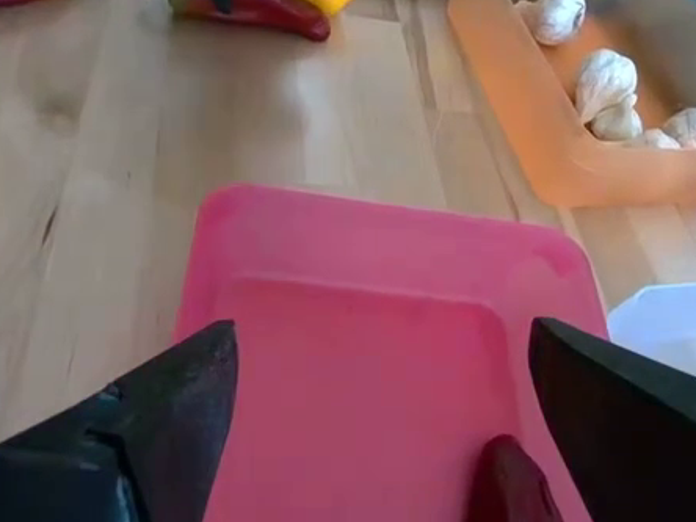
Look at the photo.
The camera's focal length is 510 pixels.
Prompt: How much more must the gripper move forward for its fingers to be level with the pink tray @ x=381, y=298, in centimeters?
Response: About 16.7 cm along the axis.

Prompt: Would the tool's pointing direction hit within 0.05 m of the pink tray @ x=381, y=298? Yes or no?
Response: no

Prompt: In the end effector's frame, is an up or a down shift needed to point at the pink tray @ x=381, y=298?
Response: For pointing at the pink tray @ x=381, y=298, the required vertical shift in the gripper's own frame is down.

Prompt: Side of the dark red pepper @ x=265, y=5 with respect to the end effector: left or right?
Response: Pretty sure it's left.

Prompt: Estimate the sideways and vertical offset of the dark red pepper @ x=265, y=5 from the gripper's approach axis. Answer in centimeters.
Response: It's 6.0 cm left and 10.1 cm up in the gripper's frame.

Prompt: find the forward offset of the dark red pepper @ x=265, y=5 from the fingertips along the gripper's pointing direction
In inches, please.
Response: Around 13.0 in forward.

